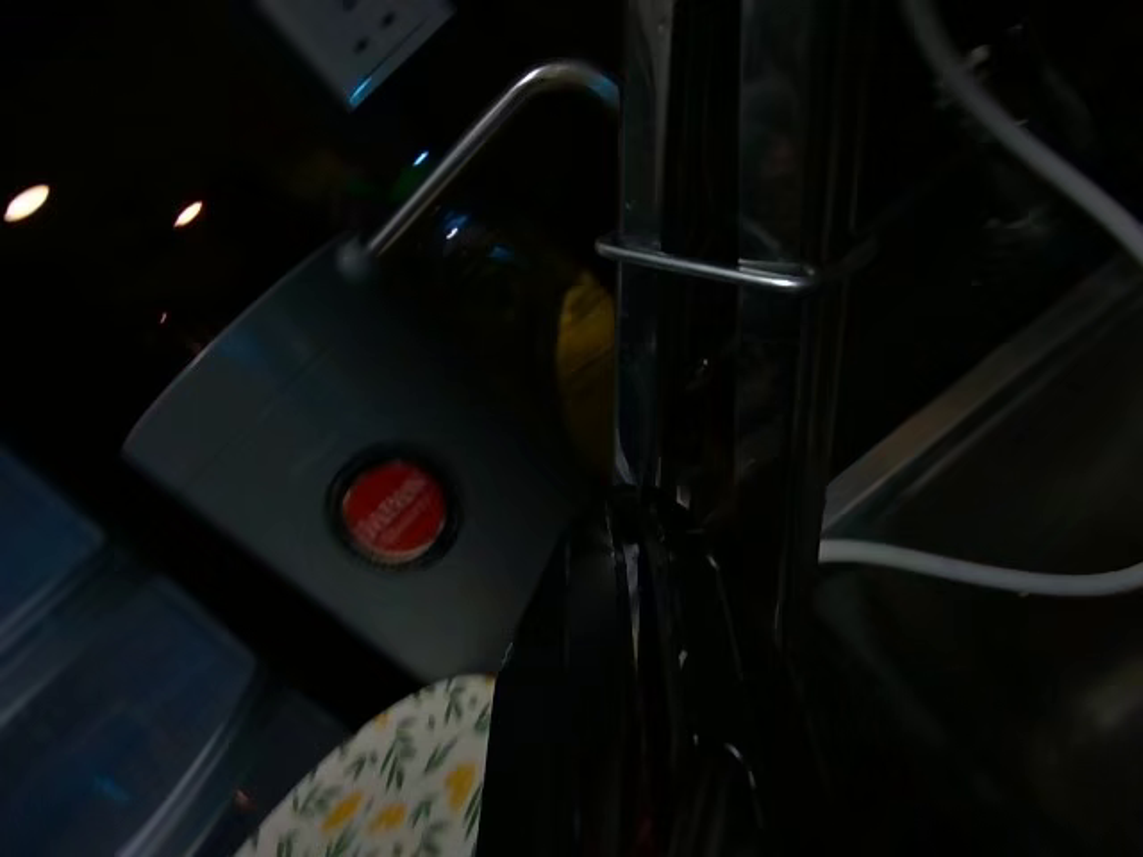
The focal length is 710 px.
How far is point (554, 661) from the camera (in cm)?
7.2
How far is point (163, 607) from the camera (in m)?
0.377
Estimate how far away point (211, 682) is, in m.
0.373
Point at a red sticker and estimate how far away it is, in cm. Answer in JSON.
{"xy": [386, 507], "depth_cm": 26.6}
